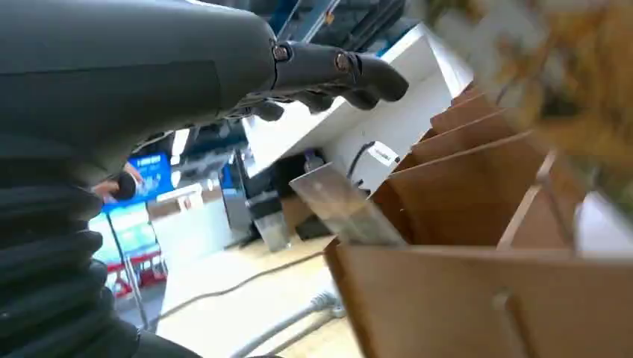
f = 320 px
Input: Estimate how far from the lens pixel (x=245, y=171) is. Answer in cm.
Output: 112.8 cm
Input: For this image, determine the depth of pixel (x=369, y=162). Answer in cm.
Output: 78.0 cm
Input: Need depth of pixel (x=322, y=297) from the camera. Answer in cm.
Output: 25.0 cm
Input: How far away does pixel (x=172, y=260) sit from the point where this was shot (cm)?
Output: 134.3 cm
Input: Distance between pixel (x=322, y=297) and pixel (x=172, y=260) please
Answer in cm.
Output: 128.6 cm
